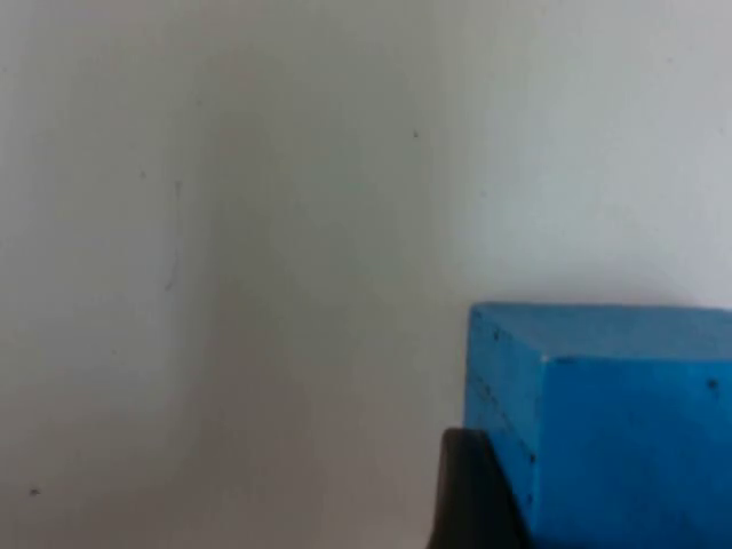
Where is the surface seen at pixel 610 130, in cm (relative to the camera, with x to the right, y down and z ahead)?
(5.2, -3.5, 14.9)

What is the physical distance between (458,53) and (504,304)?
5.3 centimetres

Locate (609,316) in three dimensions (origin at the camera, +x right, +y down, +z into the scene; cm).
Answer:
(4.6, 0.4, 13.3)

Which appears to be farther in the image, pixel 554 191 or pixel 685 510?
pixel 554 191

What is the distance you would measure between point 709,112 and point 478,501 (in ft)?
0.35

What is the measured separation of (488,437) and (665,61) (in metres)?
0.09

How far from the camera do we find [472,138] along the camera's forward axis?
0.15 metres

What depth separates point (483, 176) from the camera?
14.7cm

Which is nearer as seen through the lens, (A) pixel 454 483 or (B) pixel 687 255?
(A) pixel 454 483

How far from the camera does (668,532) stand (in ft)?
0.29

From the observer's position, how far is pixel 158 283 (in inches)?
5.62

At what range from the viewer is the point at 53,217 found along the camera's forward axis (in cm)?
14.0

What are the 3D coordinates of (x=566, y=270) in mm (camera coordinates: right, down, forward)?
(43, -5, 150)

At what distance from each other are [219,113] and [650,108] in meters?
0.09

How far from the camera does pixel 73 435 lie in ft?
0.47

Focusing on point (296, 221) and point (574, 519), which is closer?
point (574, 519)

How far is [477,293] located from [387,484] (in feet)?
0.15

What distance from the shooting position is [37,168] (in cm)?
13.9

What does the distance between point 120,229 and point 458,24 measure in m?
0.08

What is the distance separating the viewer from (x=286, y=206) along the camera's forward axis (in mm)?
144

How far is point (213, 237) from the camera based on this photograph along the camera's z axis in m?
0.14
